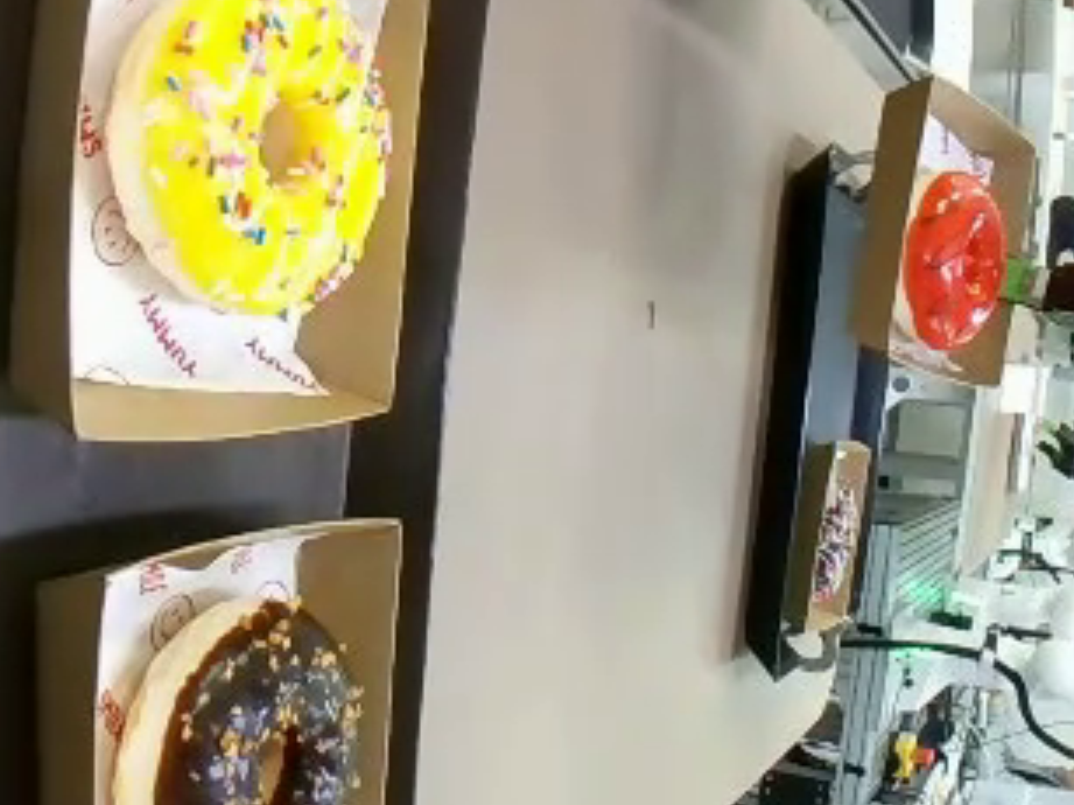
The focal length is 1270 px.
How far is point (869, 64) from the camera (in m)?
1.030
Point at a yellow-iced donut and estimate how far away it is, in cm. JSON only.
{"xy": [246, 103], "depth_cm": 28.9}
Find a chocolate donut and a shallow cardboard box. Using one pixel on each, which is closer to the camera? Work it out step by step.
Chocolate donut: at (239, 750), depth ≈ 32.7 cm
Shallow cardboard box: at (837, 467), depth ≈ 91.9 cm
Compare the depths: 32.7 < 91.9
Answer: chocolate donut
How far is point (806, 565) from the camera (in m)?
0.895
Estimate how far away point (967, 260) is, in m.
0.619
